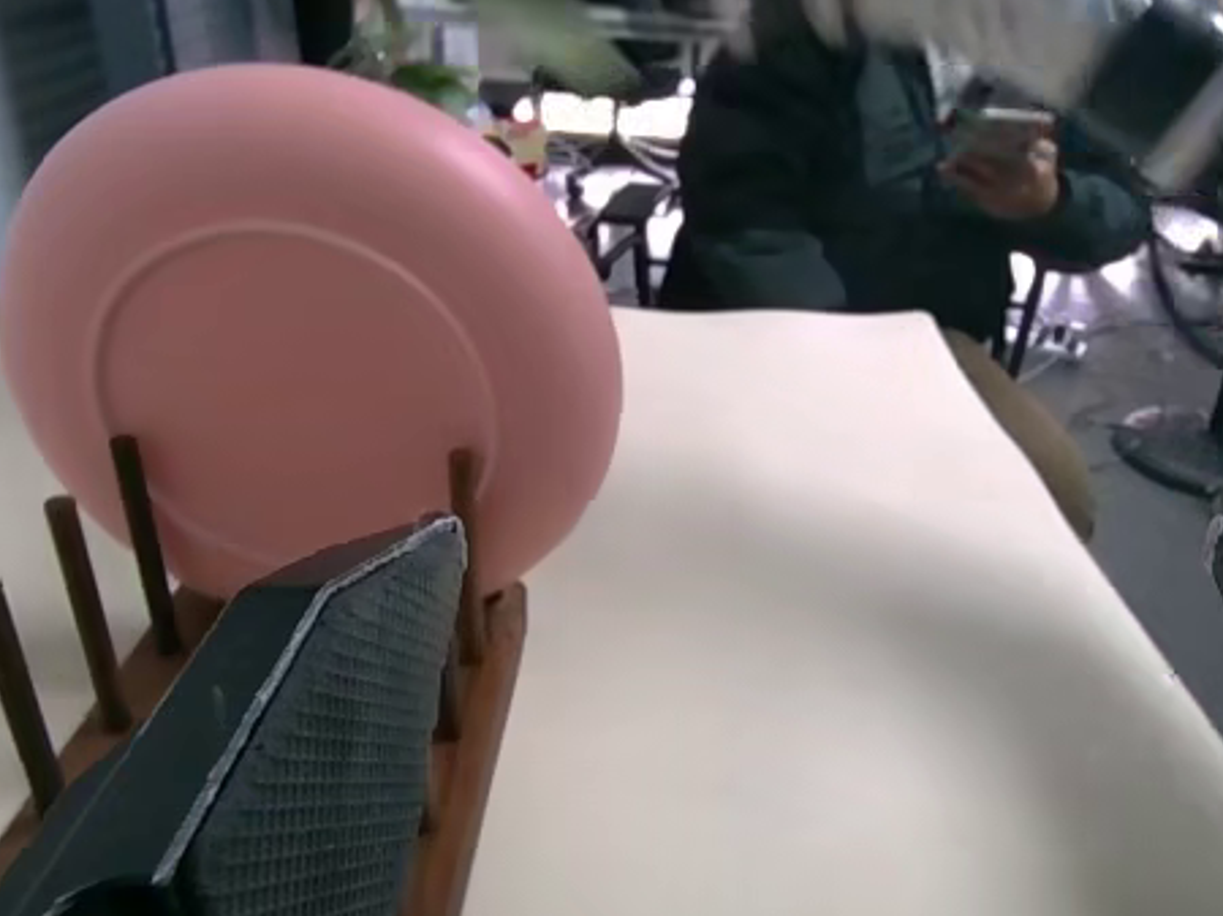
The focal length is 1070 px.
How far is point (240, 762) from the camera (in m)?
0.061
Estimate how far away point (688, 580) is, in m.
0.436
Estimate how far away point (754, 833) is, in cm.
32.1
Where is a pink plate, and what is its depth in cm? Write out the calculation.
Location: (278, 273)
Endpoints: (2, 337), (610, 319)
Span in the image = sqrt((610 - 2)^2 + (337 - 319)^2) = 608 px
Physical span: about 17.8 cm
Distance from the camera = focal length * physical span / span in the image = 1070 * 17.8 / 608 = 31.3 cm
